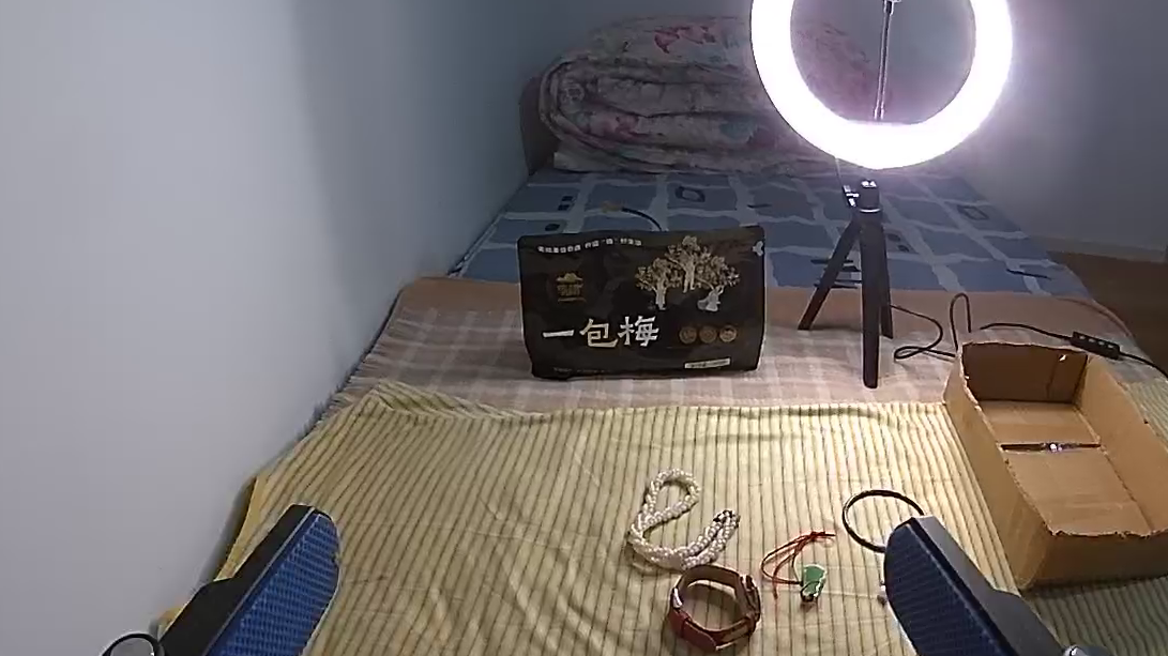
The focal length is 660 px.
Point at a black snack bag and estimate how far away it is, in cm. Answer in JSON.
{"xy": [605, 303], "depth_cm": 63.6}
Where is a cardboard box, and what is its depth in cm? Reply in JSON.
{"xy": [1087, 496], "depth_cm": 44.4}
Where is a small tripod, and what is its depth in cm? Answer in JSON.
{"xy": [861, 234], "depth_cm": 62.6}
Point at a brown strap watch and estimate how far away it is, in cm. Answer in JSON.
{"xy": [712, 641], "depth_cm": 36.9}
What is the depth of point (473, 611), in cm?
40.7
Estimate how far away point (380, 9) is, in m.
0.68
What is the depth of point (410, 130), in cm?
80.4
